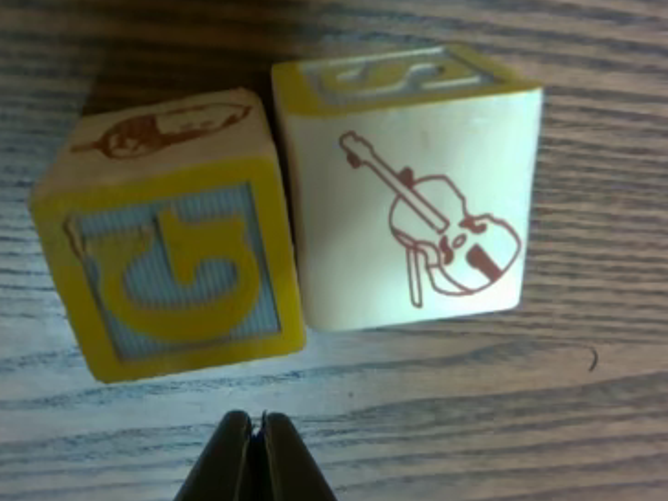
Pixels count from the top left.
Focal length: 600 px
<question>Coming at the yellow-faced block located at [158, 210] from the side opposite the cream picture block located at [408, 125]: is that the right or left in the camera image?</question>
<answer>left</answer>
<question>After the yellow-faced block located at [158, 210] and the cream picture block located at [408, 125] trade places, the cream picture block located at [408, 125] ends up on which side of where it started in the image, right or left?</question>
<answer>left</answer>
